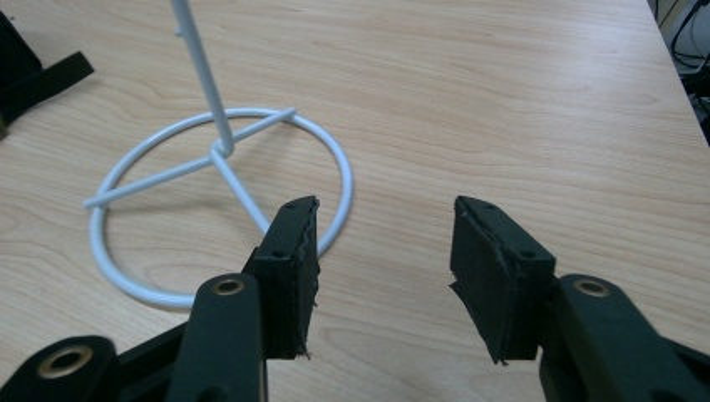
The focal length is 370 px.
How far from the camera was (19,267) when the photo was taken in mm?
168

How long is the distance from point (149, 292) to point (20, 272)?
0.068m

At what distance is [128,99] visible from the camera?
0.254m

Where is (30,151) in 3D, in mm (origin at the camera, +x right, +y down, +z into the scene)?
(-197, -30, 220)

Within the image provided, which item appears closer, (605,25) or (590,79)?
(590,79)

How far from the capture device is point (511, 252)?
7.4 centimetres

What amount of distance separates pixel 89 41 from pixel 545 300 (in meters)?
0.392

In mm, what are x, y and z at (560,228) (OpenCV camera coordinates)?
(101, 14, 178)

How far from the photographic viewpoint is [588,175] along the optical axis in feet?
0.661

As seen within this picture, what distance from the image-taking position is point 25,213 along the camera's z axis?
7.44 inches

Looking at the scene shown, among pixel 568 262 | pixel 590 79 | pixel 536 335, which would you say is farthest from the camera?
pixel 590 79

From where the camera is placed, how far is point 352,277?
163mm

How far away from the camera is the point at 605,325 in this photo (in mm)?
58

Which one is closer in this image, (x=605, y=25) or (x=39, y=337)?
(x=39, y=337)

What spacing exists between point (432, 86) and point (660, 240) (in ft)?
0.525

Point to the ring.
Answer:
[220,151]

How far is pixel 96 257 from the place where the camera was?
0.165m

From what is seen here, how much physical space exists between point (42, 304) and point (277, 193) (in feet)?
0.369
